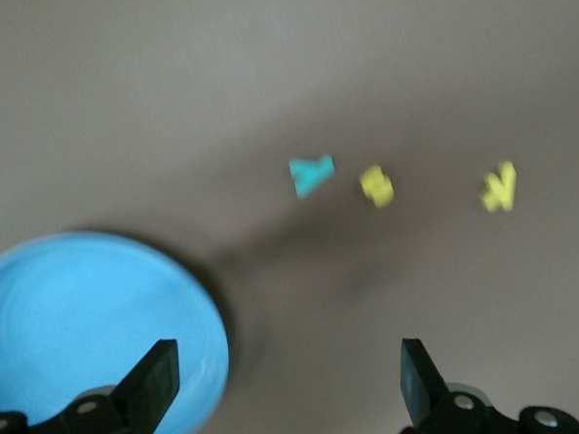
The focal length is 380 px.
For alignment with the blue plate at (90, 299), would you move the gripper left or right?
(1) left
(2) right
1
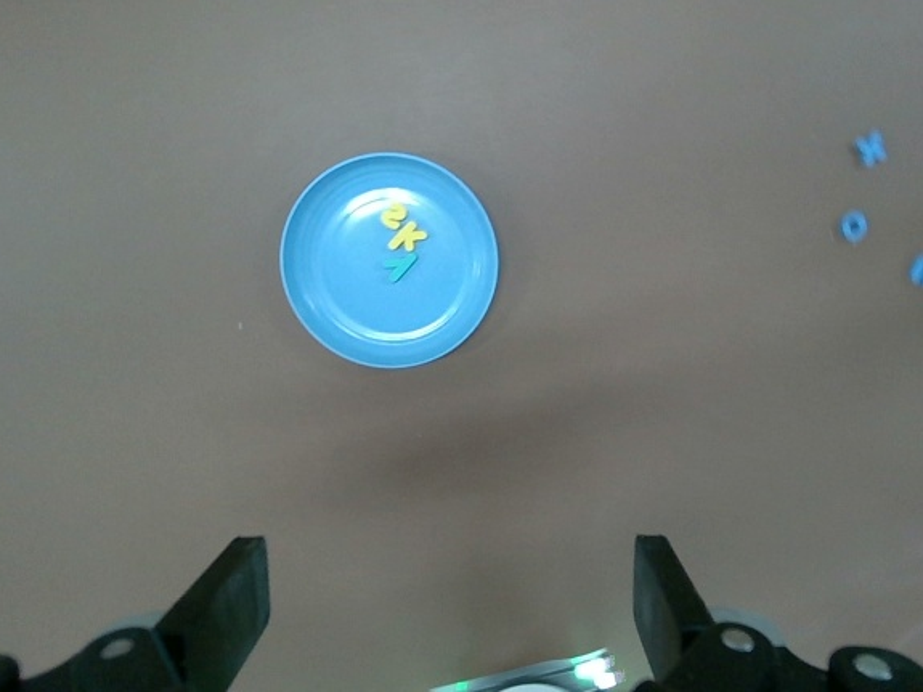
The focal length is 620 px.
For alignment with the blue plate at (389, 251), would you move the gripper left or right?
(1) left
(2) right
1
